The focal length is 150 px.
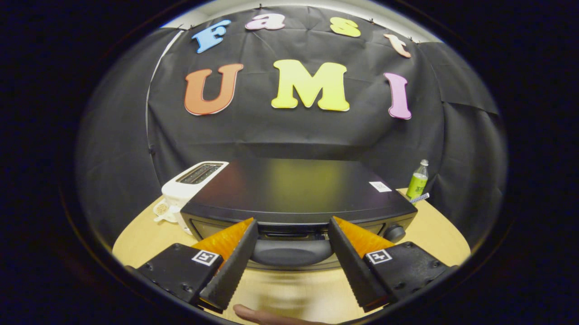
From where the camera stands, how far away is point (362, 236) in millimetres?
97

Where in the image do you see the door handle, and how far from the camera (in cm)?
(291,251), 12.1 cm

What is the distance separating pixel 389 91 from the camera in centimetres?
53.4

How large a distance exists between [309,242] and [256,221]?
0.059m

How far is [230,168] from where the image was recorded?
280 mm

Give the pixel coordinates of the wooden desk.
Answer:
(434, 234)

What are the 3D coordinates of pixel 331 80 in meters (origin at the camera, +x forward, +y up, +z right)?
(0.557, 0.470, 0.178)

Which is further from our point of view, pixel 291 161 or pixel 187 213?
pixel 291 161

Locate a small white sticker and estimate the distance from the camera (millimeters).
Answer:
(379, 187), 216 millimeters

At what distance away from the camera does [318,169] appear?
285 mm

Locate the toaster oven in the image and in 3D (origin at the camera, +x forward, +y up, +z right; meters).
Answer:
(294,194), at (0.197, -0.041, 0.002)

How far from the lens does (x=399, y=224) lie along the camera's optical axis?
0.507 ft

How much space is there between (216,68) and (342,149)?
2.578ft

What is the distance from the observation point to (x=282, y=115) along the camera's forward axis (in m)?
0.584

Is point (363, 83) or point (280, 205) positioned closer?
point (280, 205)

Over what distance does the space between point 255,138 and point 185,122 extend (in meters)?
0.386

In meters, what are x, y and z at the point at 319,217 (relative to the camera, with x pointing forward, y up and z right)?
(0.154, -0.062, 0.029)

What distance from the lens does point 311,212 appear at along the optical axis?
161 millimetres

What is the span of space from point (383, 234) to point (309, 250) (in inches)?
4.82

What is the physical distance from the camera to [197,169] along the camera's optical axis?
1.167 ft

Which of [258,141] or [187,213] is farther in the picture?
[258,141]
